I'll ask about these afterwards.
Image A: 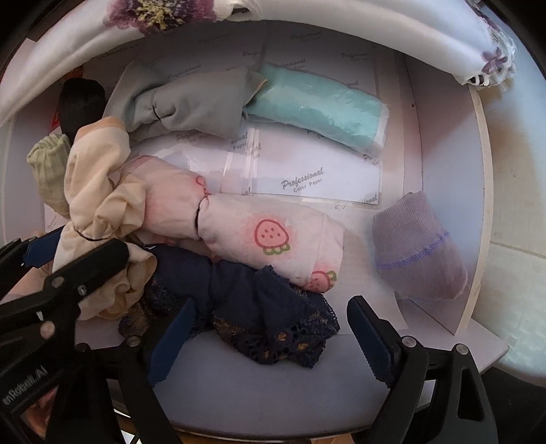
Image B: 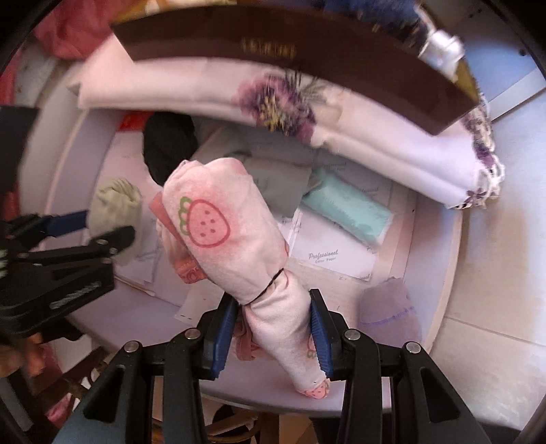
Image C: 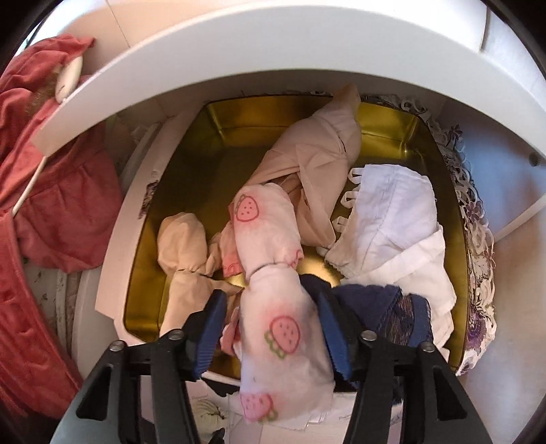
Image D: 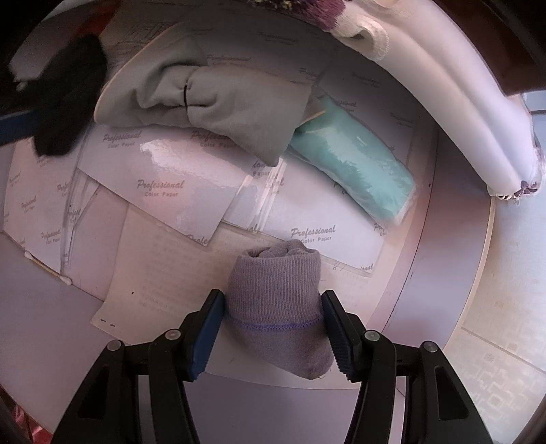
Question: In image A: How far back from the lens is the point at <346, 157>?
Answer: around 13.6 inches

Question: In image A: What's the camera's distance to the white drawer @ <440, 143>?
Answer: around 10.5 inches

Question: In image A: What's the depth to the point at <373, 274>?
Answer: around 14.5 inches

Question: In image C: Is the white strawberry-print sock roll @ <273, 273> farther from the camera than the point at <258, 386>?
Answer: yes

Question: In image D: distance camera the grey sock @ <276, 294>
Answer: around 4.2 inches

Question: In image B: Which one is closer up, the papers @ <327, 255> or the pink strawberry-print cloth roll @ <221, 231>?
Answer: the pink strawberry-print cloth roll

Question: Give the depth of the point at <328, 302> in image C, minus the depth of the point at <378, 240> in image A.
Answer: -8.8 inches

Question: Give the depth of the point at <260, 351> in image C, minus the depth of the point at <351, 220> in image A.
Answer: -10.8 inches

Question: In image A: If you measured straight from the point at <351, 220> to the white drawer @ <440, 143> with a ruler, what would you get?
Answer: around 9.5 inches

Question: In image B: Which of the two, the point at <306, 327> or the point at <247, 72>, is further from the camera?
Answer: the point at <247, 72>

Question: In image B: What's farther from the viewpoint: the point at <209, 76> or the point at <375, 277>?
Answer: the point at <375, 277>

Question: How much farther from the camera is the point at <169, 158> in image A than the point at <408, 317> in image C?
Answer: 10.3 inches

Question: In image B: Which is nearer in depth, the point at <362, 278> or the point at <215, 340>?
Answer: the point at <215, 340>

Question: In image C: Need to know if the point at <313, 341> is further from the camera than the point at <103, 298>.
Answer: no

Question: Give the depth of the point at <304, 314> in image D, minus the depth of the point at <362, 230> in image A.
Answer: -10.2 inches

